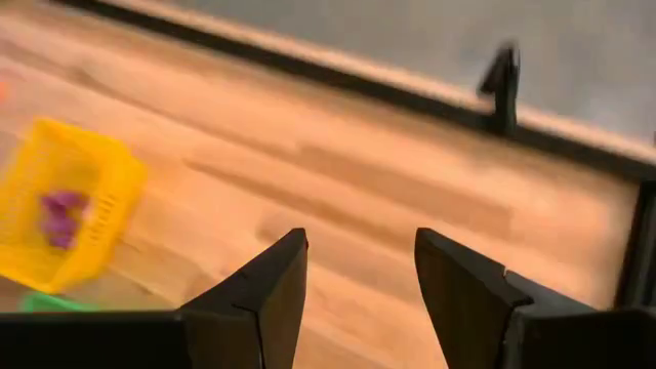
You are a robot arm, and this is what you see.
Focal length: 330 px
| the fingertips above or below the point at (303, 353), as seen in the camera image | above |
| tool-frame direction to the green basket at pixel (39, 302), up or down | down |
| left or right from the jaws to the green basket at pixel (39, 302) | left |
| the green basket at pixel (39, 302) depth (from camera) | 29.8 cm |
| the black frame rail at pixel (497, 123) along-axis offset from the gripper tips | 22.2 cm |
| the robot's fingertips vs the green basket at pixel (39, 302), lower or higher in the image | higher |
